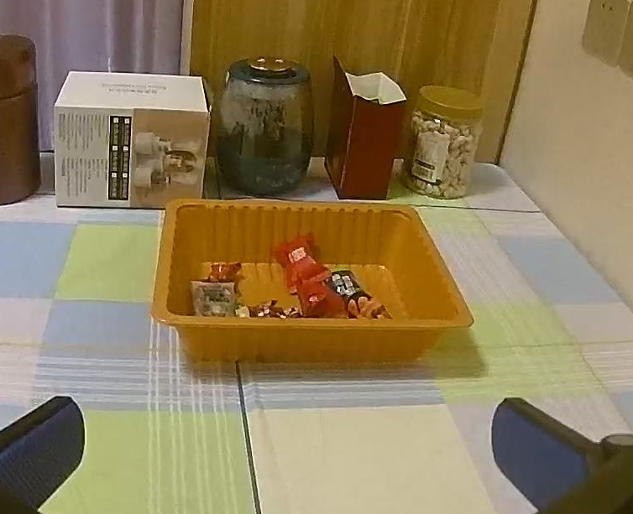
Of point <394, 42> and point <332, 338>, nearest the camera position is point <332, 338>.
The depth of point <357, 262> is 705 mm.
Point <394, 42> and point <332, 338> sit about 519 mm from each other.
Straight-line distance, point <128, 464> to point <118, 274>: 250 mm.
